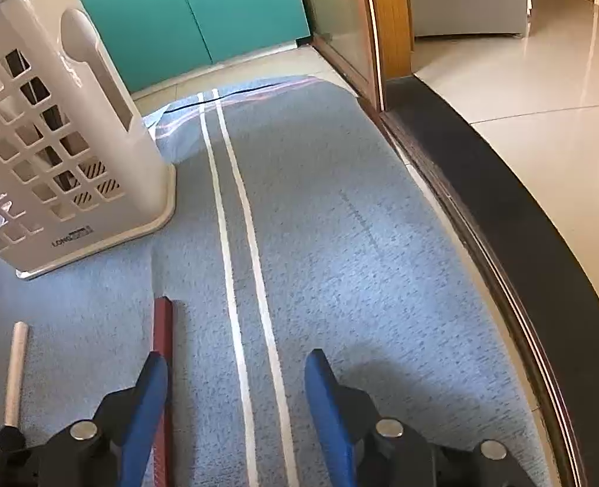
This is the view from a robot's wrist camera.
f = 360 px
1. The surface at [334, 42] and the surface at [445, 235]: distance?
about 1.20 m
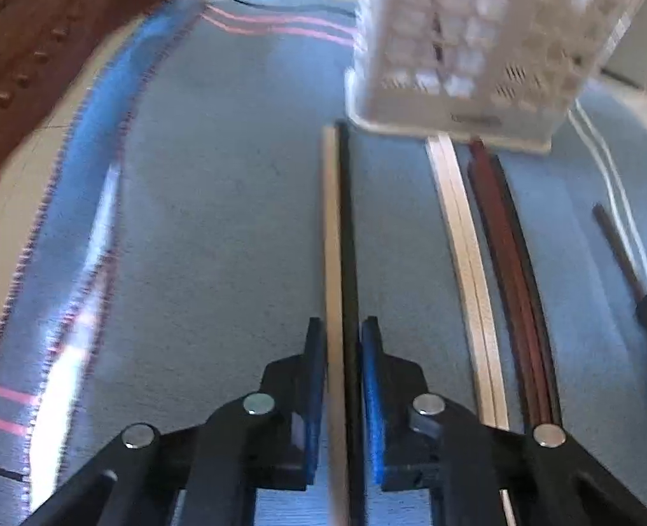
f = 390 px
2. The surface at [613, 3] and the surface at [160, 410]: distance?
about 0.28 m
